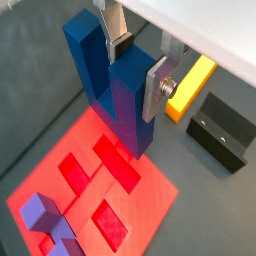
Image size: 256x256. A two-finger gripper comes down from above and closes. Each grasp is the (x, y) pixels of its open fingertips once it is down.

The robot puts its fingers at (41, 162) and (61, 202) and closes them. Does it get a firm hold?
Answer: No

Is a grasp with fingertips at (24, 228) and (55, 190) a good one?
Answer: Yes

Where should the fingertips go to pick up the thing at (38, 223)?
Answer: [[23, 230], [59, 194]]

